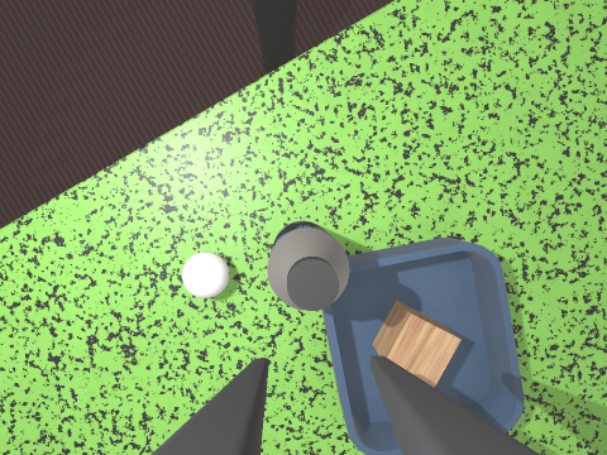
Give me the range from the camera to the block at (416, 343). approx. 36.6 centimetres
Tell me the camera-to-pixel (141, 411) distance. approx. 41.4 centimetres
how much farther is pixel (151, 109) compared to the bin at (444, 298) approx. 86.4 centimetres
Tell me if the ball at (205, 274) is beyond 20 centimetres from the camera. yes
